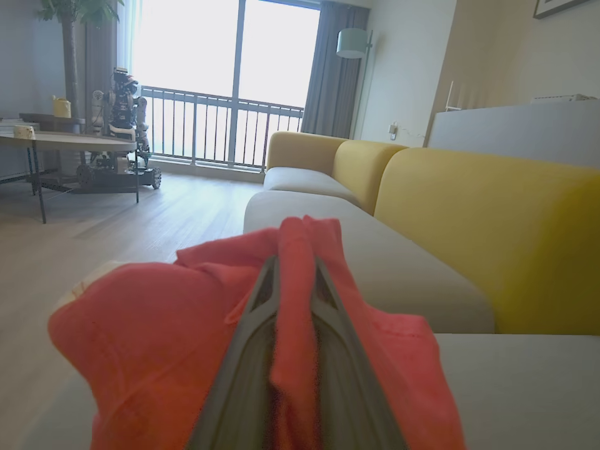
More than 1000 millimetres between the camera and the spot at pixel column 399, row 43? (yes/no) yes
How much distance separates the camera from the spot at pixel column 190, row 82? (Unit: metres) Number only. 3.727
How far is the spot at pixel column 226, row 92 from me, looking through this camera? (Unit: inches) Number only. 149.3
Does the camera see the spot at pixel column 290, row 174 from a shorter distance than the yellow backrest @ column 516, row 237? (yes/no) no
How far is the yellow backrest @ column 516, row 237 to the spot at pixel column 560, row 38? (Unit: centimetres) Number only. 121.7
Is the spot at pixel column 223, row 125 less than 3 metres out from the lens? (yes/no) no
